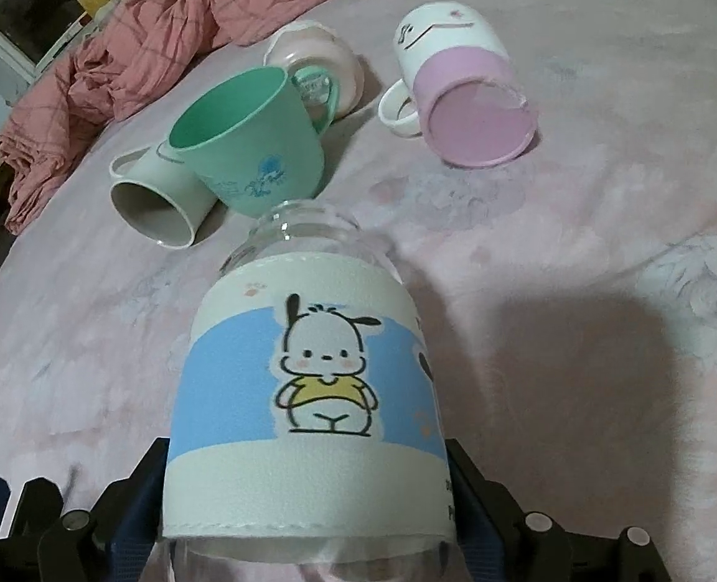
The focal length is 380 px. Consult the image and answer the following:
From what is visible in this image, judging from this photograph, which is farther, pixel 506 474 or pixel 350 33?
pixel 350 33

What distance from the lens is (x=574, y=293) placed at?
0.14m

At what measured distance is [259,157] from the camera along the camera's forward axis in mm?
213

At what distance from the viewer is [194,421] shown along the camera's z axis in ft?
0.26

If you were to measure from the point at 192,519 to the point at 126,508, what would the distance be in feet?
0.06

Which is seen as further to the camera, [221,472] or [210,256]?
[210,256]

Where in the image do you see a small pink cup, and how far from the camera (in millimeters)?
(345, 76), 268 millimeters

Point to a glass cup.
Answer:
[306,411]

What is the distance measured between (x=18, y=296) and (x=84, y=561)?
2.213 feet

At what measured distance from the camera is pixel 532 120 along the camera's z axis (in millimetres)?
173

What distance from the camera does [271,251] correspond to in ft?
0.39

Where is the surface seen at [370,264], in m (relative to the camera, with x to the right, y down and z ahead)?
(0.004, -0.008, 0.115)

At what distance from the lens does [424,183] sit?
21.2cm

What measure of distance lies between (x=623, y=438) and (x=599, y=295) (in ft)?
0.19

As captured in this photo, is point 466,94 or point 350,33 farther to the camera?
point 350,33

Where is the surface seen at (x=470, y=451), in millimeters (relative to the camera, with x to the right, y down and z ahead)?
(41, 54, 121)

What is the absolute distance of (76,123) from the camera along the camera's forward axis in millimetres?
768

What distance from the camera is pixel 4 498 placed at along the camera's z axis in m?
0.13

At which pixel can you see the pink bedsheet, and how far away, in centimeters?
(586,268), 14.3 centimeters

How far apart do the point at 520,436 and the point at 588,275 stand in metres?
0.07
